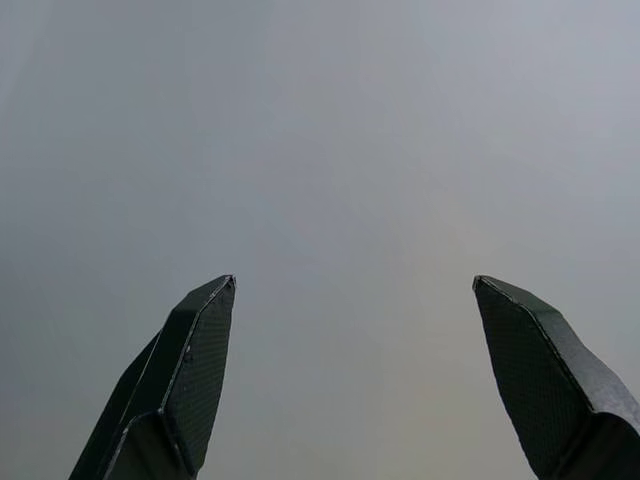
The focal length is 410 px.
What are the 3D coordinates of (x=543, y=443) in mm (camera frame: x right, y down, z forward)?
(43, 40, 76)

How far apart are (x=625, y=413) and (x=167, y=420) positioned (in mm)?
73

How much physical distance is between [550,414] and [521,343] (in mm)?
15

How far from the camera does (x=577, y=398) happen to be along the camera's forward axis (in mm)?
66

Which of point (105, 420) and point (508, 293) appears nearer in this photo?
point (105, 420)

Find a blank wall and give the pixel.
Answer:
[320,139]

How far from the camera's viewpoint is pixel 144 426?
0.213 ft

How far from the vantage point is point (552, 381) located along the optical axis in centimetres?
7.4

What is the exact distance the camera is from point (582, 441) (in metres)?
0.066

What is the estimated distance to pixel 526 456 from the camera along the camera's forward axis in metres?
0.084

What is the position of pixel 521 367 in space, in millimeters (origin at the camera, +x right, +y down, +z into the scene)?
(43, 28, 86)

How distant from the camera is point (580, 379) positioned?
0.225 ft

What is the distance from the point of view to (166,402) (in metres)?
0.068

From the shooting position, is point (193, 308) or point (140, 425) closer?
point (140, 425)

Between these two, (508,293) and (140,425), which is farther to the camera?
(508,293)

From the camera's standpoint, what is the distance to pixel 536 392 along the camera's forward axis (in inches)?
3.12

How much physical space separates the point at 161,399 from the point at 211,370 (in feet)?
0.064

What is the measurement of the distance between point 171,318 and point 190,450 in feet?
0.085
